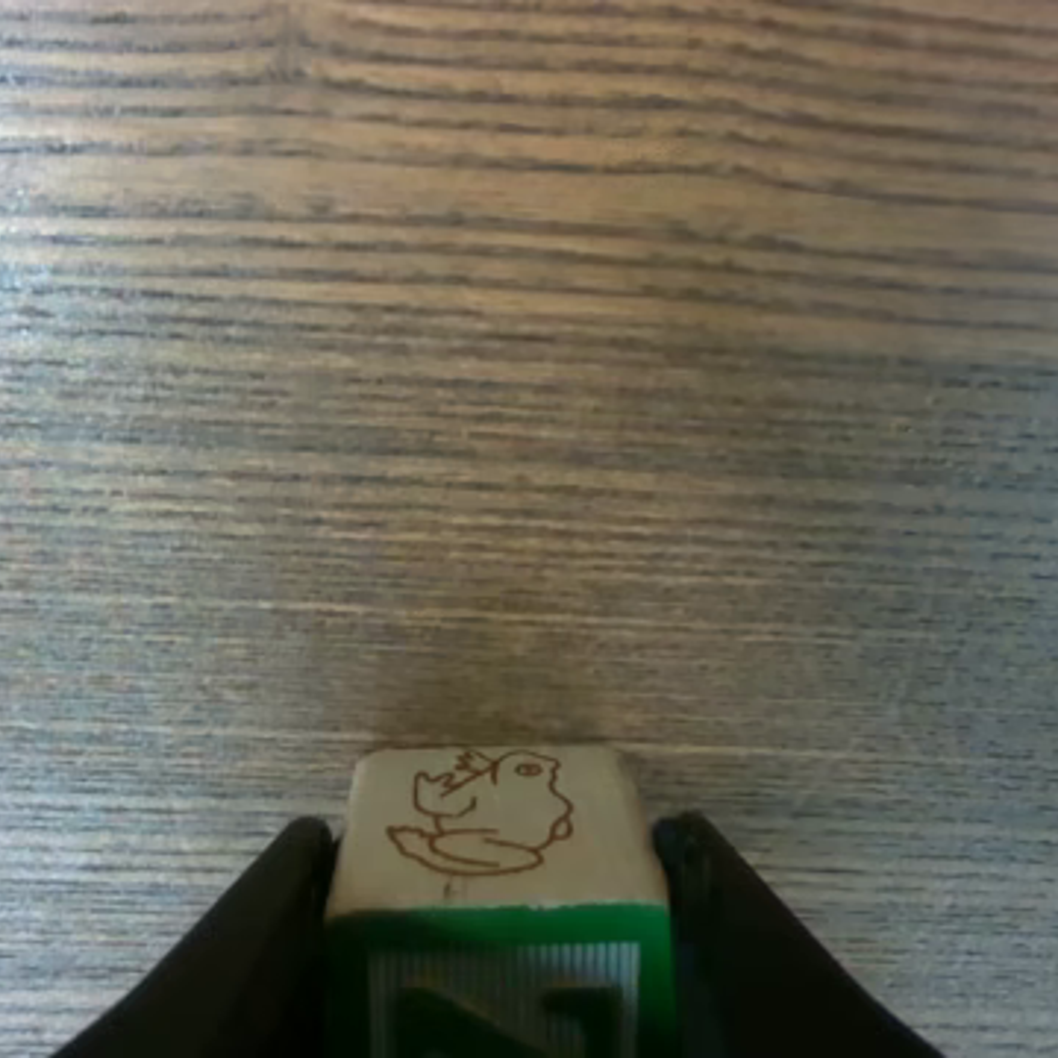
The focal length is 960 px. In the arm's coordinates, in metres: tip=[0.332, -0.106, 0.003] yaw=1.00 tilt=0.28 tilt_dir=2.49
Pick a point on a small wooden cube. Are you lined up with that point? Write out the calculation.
Small wooden cube: at (495, 847)
Where the gripper would land: (493, 869)
Gap right in the image ≈ 0.000 m
Gap up in the image ≈ 0.007 m
Image right, in the arm's axes = (cos(yaw), sin(yaw)) = (cos(1.00), sin(1.00)) = (0.540, 0.841)
Image up, in the arm's axes = (-sin(yaw), cos(yaw)) = (-0.841, 0.540)
Move = gap right × image right + gap up × image up = 0.000 × (0.540, 0.841) + 0.007 × (-0.841, 0.540) = (-0.006, 0.004) m
Target = tip + move = (0.332, -0.106) + (-0.006, 0.004) = (0.326, -0.102) m
Distance to move = √((-0.006)² + 0.004²) = 0.007 m
Lined up (within 0.02 m)? 0.007 < 0.02, so yes
